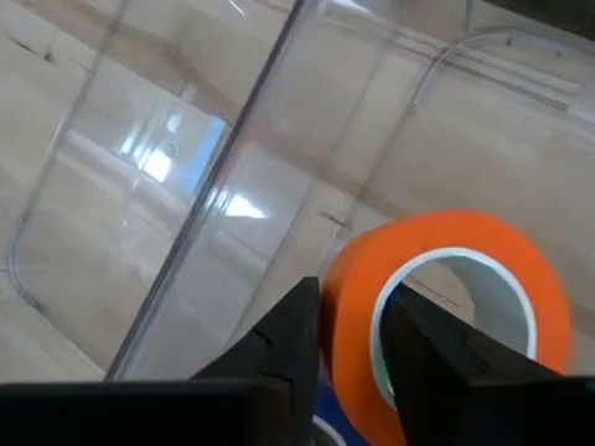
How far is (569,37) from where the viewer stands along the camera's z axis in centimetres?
14.4

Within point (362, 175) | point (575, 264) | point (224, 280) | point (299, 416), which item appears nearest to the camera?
point (299, 416)

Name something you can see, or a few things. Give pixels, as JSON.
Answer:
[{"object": "orange tape roll", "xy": [444, 297]}]

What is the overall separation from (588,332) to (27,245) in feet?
0.91

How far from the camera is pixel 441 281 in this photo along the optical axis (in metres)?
0.15

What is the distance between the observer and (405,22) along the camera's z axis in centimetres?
16.7

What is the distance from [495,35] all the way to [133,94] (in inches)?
6.95

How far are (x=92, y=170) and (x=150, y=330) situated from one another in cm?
9.3

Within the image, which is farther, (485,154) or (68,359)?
(68,359)

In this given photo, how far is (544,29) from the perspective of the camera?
14.7cm

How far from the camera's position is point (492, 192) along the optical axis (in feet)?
0.49

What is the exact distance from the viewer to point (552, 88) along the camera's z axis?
0.477 feet

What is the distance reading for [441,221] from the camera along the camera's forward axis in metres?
0.10

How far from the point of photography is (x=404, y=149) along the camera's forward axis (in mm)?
164

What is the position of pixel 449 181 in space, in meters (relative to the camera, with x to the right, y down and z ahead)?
(0.060, -0.016, 0.157)

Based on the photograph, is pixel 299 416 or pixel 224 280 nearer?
pixel 299 416

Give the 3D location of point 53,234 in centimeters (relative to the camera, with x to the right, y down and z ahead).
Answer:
(-13.7, 0.7, 23.1)

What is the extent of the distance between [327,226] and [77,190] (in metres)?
0.15
